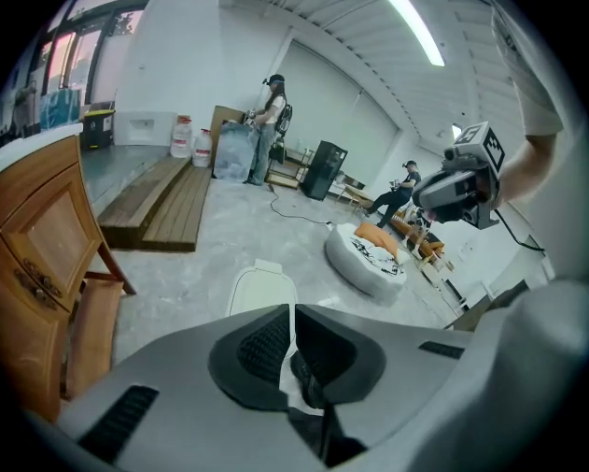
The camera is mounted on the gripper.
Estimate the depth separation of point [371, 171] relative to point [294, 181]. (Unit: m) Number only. 1.06
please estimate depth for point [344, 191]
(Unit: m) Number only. 3.07
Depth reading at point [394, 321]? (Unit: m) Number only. 1.02
